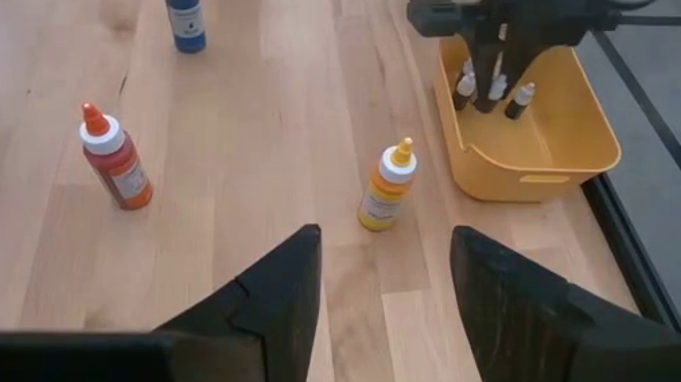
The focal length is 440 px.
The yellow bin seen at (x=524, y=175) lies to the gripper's right.
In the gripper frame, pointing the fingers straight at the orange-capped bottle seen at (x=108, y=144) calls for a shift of 18.3 centimetres to the left and 3.3 centimetres down.
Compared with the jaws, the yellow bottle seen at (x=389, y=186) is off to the right.
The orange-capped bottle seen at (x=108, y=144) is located 27.8 centimetres from the end effector's fingertips.
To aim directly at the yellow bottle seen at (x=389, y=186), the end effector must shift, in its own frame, down.
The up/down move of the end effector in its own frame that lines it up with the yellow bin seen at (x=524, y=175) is 7.8 centimetres down.
